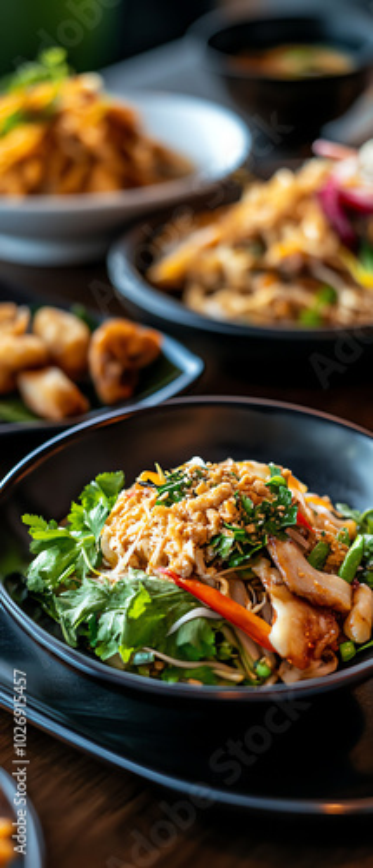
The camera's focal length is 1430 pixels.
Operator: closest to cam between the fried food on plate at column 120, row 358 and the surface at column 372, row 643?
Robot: The surface at column 372, row 643 is closer.
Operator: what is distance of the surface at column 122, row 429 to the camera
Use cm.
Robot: Roughly 64.0 cm.
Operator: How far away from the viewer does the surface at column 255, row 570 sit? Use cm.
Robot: It's about 55.3 cm away.
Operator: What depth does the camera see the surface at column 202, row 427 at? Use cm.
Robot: I'd say 64.5 cm.
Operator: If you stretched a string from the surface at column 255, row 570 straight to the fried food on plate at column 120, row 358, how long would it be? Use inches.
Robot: ~8.5 in
